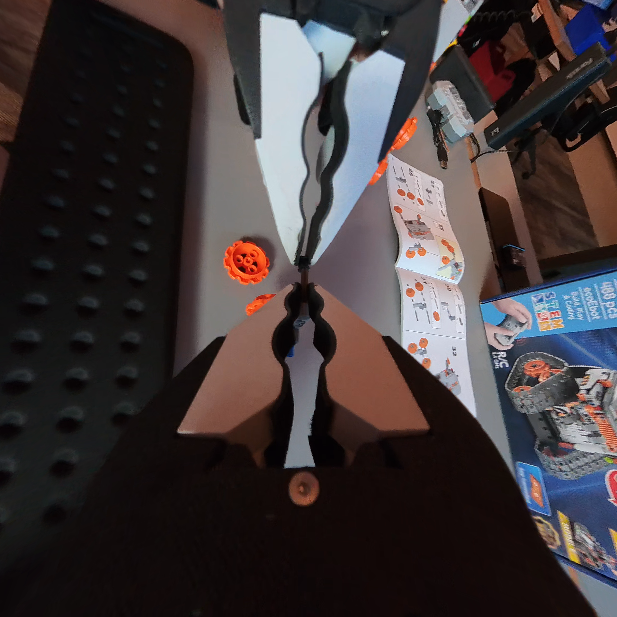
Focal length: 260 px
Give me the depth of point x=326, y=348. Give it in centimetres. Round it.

I'd say 10 cm.

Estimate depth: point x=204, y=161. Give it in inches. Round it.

The camera is 10 in from point x=204, y=161.

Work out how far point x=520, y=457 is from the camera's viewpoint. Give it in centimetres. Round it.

Looks like 34 cm.

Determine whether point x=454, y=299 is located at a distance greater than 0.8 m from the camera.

No.

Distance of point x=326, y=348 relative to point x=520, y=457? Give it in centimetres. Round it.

41 cm

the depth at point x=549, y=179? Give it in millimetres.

I'd estimate 3012 mm.

